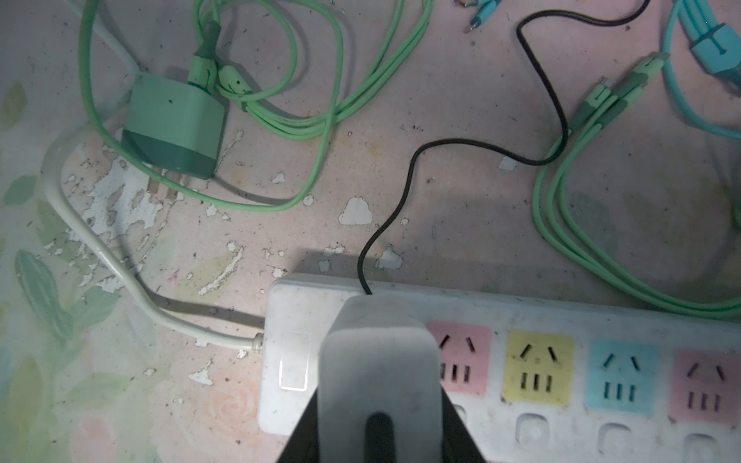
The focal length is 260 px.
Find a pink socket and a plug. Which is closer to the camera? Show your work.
Pink socket: pixel (461, 361), depth ≈ 12.8 cm
Plug: pixel (378, 361), depth ≈ 6.3 cm
Compare the depths: 6.3 < 12.8
Closer: plug
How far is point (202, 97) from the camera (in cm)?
14.7
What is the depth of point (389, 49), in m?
0.166
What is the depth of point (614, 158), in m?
0.163
